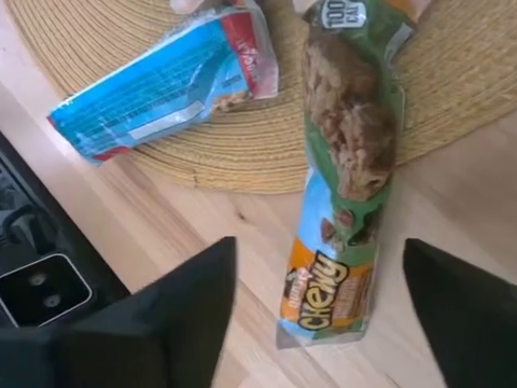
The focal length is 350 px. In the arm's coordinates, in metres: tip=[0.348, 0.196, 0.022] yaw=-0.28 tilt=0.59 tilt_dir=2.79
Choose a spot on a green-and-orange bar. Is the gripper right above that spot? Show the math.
Green-and-orange bar: pixel (344, 205)
Where the gripper would land: (332, 248)
Gap right in the image ≈ 0.003 m
Gap up in the image ≈ 0.015 m
Image right, in the arm's axes = (cos(yaw), sin(yaw)) = (cos(-0.28), sin(-0.28)) = (0.961, -0.276)
Image up, in the arm's axes = (-sin(yaw), cos(yaw)) = (0.276, 0.961)
Move = gap right · image right + gap up · image up = 0.003 · (0.961, -0.276) + 0.015 · (0.276, 0.961) = (0.007, 0.014) m
Target = tip + move = (0.348, 0.196) + (0.007, 0.014) = (0.355, 0.210) m
Distance to move = √(0.007² + 0.014²) = 0.016 m
Lined up (within 0.02 m)? 0.016 < 0.02, so yes
